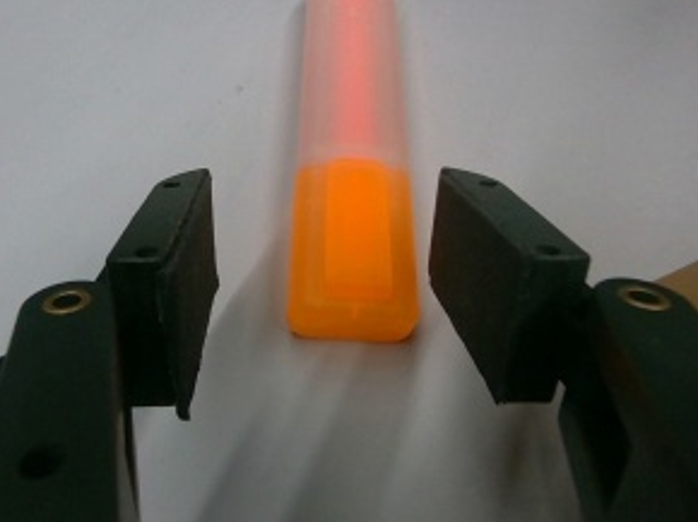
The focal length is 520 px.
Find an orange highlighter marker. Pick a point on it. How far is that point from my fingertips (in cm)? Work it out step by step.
Where the fingertips would meet: pixel (311, 213), depth ≈ 10.8 cm
Orange highlighter marker: pixel (355, 301), depth ≈ 10.2 cm
Forward = object depth − fingertip depth = 10.2 − 10.8 = -0.6 cm
Right of the fingertips ≈ 0.8 cm
Down from the fingertips ≈ 1.7 cm
Straight-line distance = √(forward² + right² + down²) = √((-0.6)² + 0.8² + 1.7²) = 2.0 cm
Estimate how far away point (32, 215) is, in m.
0.13
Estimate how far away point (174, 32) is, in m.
0.16
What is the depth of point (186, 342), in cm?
8.0
